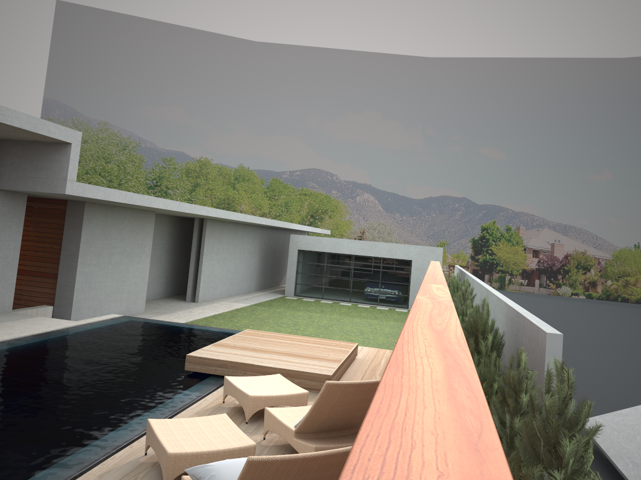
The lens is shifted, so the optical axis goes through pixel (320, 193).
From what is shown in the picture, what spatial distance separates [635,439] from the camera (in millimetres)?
8473

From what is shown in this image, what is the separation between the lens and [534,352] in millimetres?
7147

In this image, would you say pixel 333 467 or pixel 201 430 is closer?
pixel 333 467

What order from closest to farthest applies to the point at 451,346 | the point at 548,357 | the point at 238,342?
the point at 451,346 → the point at 548,357 → the point at 238,342

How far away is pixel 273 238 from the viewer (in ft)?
91.5

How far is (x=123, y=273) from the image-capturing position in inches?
574

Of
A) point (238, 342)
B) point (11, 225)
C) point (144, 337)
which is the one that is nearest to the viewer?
point (238, 342)

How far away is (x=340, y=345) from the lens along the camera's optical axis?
9.14m

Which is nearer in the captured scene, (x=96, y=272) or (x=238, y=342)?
(x=238, y=342)

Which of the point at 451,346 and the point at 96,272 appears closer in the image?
the point at 451,346

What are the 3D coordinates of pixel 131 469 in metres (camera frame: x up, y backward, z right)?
(-2.19, -4.39, -1.50)

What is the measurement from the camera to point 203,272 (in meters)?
19.6

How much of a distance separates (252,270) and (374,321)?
25.7 feet

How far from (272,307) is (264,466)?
17.6 m

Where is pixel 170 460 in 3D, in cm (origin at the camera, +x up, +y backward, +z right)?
(-196, -405, -110)

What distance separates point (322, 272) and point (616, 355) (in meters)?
11.9

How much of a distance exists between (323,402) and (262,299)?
18.2 m

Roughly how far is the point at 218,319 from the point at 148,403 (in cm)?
1035

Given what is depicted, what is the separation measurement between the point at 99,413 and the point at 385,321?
47.5 feet

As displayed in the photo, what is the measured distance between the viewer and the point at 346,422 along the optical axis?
4.87m

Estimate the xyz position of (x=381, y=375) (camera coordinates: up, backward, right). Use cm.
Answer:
(-274, -832, 92)

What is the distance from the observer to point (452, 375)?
2.93 ft

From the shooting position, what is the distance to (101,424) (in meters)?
5.32
